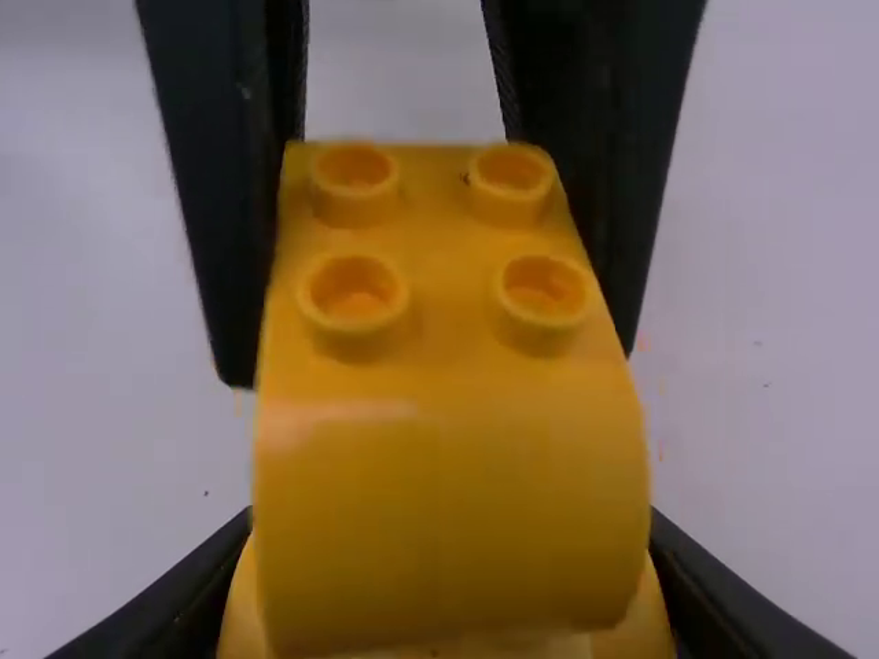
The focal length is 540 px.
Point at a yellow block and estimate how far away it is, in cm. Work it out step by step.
Location: (453, 510)
Opposite edges: (256, 401), (635, 391)
Apparent span = sqrt((635 - 256)^2 + (401 - 391)^2) = 379 px
True span: about 3.1 cm
Distance = focal length * true span / apparent span = 540 * 3.1 / 379 = 4.4 cm
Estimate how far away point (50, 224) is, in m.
0.156
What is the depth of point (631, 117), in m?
0.051
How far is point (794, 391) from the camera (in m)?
0.120
